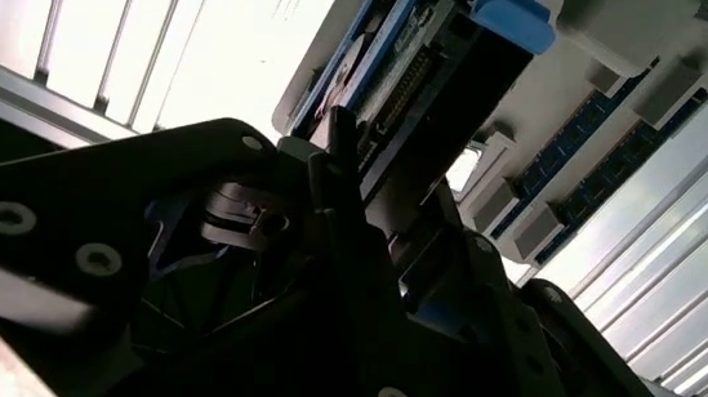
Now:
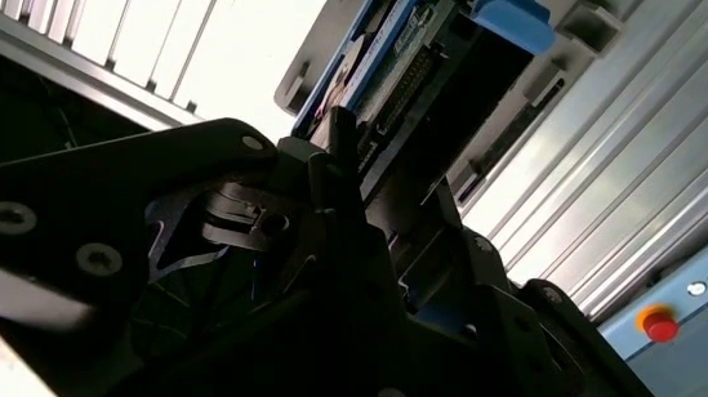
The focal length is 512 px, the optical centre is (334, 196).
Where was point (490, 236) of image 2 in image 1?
hidden
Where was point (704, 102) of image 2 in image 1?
out of view
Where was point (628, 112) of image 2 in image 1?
out of view
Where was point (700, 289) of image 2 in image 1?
out of view
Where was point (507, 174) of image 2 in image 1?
[598, 219]
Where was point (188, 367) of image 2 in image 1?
on the gripper
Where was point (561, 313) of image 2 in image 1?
on the gripper
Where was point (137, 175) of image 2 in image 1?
on the gripper
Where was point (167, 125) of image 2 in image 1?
hidden
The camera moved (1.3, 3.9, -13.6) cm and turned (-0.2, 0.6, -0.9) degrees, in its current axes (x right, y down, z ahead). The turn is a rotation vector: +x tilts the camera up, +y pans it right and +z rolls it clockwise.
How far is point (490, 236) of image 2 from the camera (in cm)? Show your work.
Same point in image 1: hidden, so can't triangulate
Estimated depth: about 52.4 cm
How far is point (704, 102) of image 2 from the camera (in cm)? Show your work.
Same point in image 1: out of view, so can't triangulate
Estimated depth: about 44.3 cm
